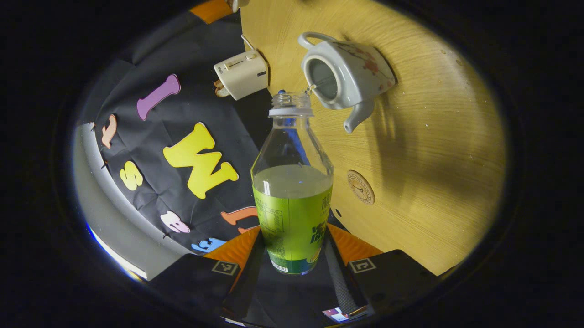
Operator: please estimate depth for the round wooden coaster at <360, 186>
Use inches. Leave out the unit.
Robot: 12.0
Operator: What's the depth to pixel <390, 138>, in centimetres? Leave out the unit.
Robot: 15.5
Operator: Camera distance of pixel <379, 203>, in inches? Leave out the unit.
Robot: 10.3
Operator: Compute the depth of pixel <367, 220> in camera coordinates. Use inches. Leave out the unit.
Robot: 14.0
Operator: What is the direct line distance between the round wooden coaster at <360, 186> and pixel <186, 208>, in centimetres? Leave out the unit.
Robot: 86.5
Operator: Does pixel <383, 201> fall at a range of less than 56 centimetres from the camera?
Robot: Yes.
